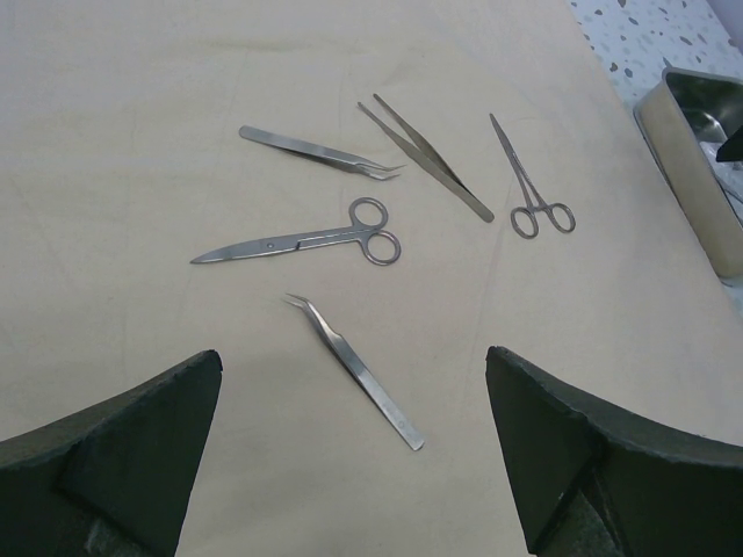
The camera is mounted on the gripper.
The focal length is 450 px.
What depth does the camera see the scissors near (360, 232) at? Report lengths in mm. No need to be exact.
approximately 310 millimeters
